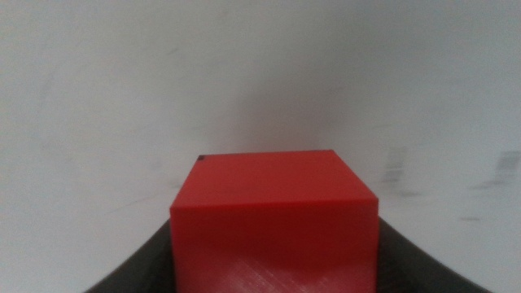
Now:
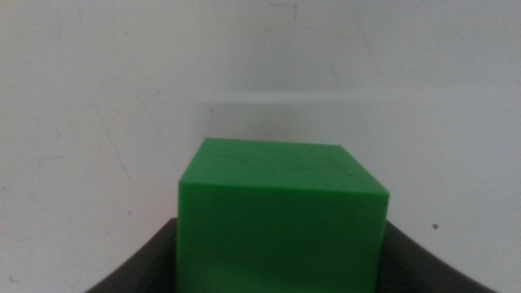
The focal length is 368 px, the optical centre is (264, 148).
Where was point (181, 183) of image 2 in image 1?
moved
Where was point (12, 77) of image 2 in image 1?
out of view
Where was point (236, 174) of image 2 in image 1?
moved
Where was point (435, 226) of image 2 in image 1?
out of view
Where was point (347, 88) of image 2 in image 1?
out of view
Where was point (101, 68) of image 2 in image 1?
out of view
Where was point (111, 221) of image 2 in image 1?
[276, 97]
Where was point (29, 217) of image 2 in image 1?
[171, 92]
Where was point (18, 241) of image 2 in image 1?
[156, 124]
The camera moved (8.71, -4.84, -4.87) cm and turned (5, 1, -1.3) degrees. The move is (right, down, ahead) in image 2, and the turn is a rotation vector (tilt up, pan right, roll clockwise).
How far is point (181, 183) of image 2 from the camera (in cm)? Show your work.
In image 1: it moved, so can't triangulate
Depth ≈ 9.4 cm
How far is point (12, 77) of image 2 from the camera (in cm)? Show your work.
In image 1: out of view, so can't triangulate
Depth ≈ 19.3 cm
